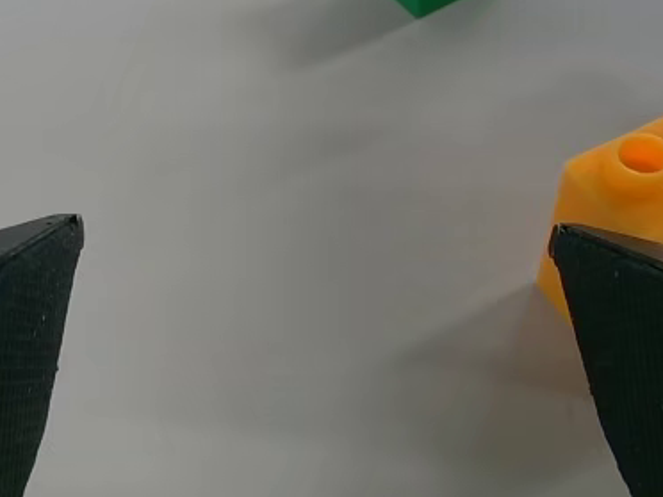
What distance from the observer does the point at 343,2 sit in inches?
8.75

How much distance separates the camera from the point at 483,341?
0.477 feet

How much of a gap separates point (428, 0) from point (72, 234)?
14.8 cm

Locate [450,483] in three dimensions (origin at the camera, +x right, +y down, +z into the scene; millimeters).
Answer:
(20, 41, 127)

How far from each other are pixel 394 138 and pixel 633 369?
0.110 metres

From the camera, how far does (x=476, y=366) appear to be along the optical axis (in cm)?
14.2

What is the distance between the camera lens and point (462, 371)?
0.465ft

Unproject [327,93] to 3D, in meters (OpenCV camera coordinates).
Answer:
(-0.001, -0.045, 0.200)

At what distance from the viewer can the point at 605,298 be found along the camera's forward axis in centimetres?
9.0

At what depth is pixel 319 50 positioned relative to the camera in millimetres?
212

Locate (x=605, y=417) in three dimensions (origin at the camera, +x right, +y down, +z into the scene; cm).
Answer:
(3.4, 2.1, 9.3)

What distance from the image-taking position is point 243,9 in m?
0.226

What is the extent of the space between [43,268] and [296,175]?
0.104 metres

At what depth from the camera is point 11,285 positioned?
72 millimetres

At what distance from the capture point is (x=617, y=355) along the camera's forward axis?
3.53 inches

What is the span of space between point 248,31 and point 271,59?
0.055 feet
